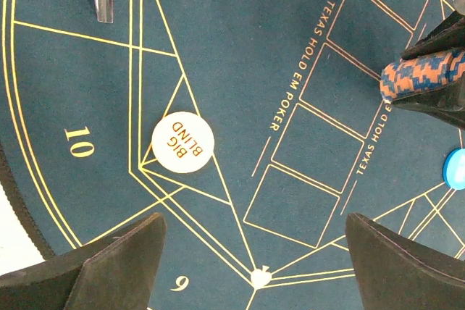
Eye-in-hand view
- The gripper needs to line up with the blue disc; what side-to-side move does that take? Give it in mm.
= 241 right
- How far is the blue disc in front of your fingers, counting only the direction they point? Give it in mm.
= 168
